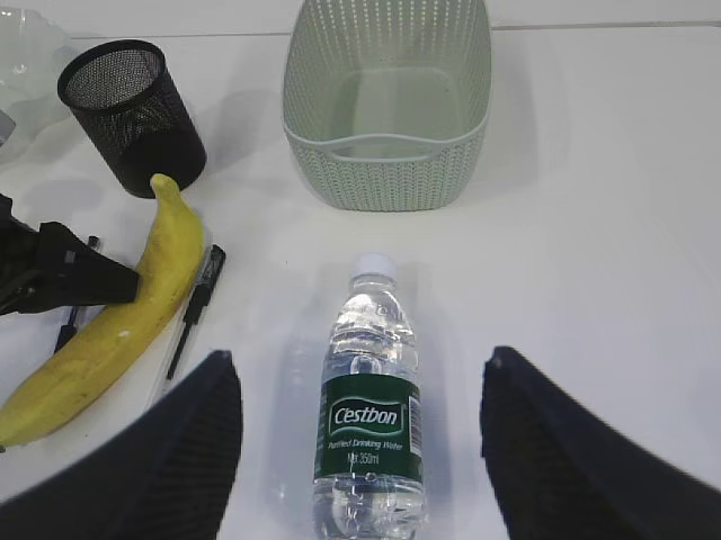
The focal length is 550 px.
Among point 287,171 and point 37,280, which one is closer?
point 37,280

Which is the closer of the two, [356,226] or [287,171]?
[356,226]

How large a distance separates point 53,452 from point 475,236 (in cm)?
33.1

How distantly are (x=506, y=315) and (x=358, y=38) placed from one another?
30.8 cm

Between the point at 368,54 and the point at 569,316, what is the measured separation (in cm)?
31.8

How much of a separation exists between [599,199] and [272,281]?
264 millimetres

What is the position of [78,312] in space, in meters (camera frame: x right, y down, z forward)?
(-0.218, 0.048, 0.426)

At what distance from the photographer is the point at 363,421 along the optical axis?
0.984 feet

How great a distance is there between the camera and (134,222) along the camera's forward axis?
47.2 centimetres

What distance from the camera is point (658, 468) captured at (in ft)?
0.243

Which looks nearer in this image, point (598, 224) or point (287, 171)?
point (598, 224)

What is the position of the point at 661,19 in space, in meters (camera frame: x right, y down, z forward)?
(0.294, -0.226, 0.548)

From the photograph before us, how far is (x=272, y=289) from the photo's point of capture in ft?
1.380

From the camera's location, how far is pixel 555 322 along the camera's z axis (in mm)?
382

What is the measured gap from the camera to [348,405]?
0.307 meters

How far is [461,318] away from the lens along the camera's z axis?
391mm

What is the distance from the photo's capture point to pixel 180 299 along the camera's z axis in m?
0.412
